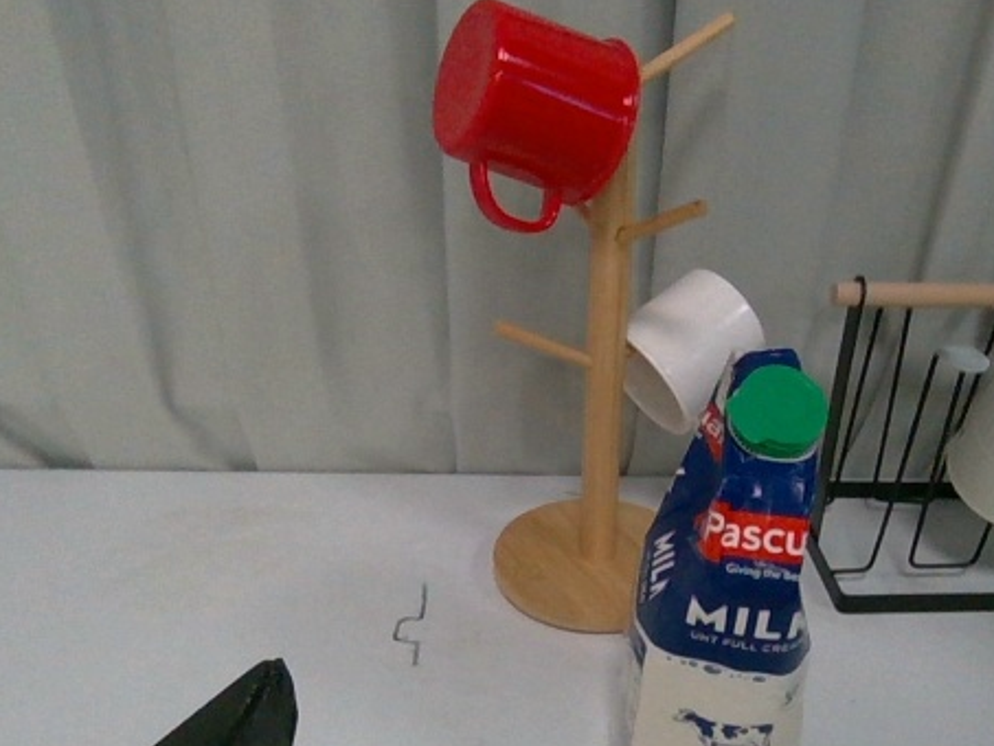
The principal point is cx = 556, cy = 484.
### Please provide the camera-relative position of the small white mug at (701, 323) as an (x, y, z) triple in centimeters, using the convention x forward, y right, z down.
(46.9, 7.7, -8.7)

